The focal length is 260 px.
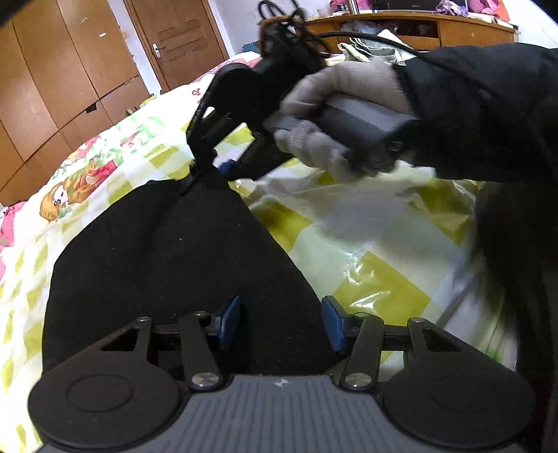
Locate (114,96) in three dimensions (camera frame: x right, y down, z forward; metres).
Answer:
(-1.413, -1.244, 1.611)

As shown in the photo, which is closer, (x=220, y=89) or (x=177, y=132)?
(x=220, y=89)

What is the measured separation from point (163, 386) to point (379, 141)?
0.154m

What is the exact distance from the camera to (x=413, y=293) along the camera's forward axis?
149 millimetres

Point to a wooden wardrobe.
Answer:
[63, 80]

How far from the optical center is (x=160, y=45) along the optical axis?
6.483 feet

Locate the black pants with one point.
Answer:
[167, 251]

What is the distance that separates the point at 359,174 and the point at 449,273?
0.309ft

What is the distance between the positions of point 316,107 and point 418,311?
15.3 centimetres

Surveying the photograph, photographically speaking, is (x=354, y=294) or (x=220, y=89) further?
(x=220, y=89)

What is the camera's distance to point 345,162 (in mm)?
161

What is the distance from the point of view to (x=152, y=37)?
6.121 feet

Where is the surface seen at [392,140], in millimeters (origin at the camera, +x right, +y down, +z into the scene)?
(66, -61, 136)

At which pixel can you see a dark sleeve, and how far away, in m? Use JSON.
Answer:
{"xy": [481, 112], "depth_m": 0.100}

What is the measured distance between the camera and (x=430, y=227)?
0.176 meters

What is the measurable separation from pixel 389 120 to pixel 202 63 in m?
3.200

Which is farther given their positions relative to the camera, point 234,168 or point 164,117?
point 164,117

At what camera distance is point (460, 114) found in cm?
11.1

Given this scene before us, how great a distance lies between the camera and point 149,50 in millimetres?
1935

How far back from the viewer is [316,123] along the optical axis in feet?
0.554
